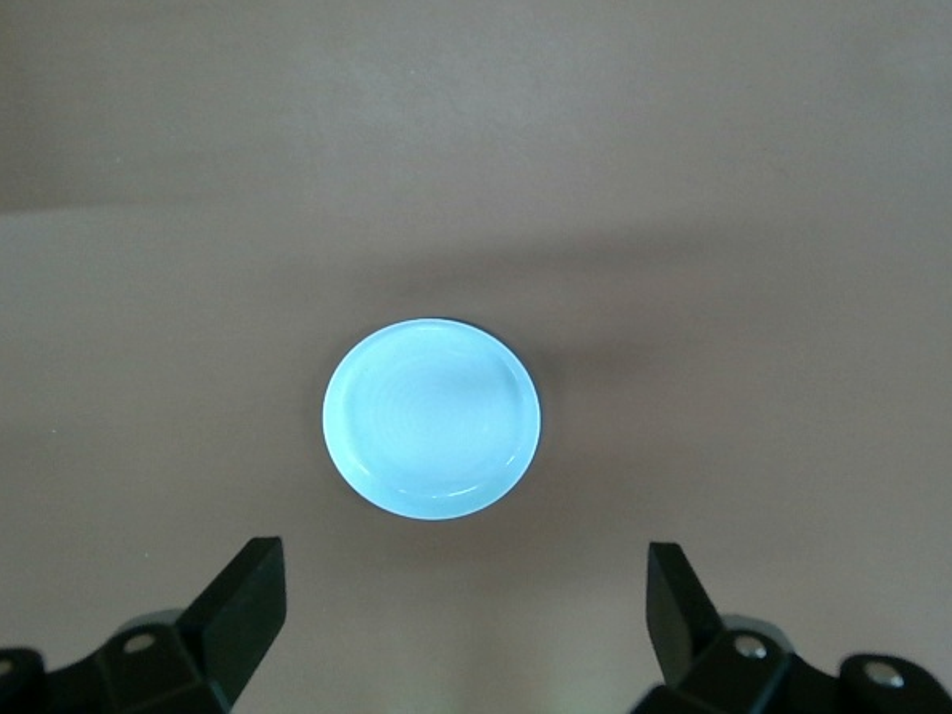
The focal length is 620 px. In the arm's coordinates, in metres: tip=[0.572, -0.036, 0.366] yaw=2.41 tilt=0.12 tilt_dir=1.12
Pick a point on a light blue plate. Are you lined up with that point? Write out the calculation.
Light blue plate: at (431, 418)
Where the gripper would land: (480, 303)
Offset right in the picture ≈ -0.047 m
Offset up in the picture ≈ -0.101 m
Picture right, in the arm's axes = (cos(yaw), sin(yaw)) = (cos(2.41), sin(2.41)) = (-0.744, 0.668)
Picture up, in the arm's axes = (-sin(yaw), cos(yaw)) = (-0.668, -0.744)
Move = offset right × picture right + offset up × picture up = -0.047 × (-0.744, 0.668) + (-0.101) × (-0.668, -0.744) = (0.102, 0.044) m
Goal = tip + move = (0.572, -0.036) + (0.102, 0.044) = (0.674, 0.008) m
Distance to move = √(0.102² + 0.044²) = 0.111 m
Lined up (within 0.02 m)? 0.111 ≥ 0.02, so no
